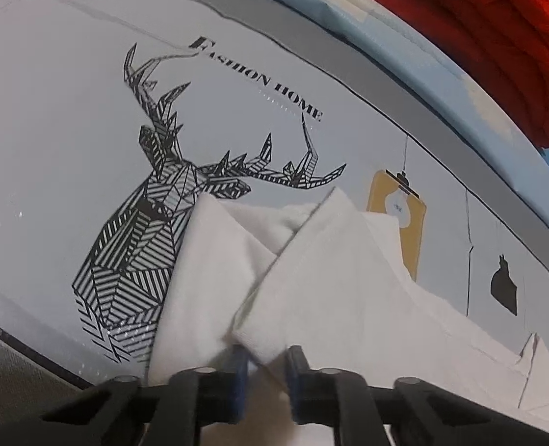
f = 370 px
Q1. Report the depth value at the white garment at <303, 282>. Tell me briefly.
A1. About 0.193 meters.

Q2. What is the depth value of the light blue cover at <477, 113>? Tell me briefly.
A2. Roughly 0.459 meters from the viewpoint.

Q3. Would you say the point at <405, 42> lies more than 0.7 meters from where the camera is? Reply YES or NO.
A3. NO.

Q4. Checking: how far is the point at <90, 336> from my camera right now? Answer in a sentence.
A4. It's 0.153 meters away.

